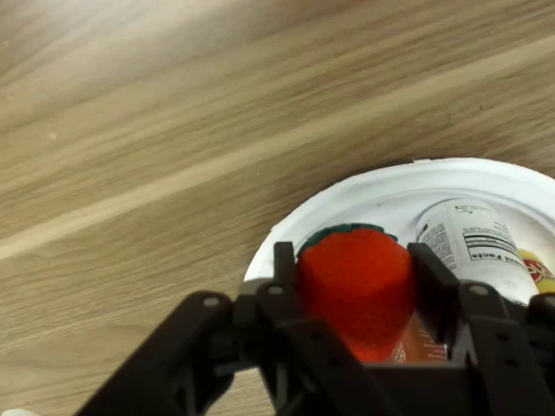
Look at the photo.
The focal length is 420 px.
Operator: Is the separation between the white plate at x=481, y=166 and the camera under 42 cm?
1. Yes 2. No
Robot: 1
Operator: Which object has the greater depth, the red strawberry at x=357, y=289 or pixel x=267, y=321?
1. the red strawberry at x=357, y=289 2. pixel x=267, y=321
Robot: 1
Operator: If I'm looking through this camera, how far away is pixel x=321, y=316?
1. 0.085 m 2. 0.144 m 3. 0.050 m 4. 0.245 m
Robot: 2
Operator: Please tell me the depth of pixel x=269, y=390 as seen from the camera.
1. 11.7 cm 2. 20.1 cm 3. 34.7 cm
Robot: 1
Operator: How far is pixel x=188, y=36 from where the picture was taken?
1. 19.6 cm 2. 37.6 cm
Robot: 1
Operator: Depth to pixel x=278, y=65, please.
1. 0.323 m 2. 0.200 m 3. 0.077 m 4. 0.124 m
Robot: 2
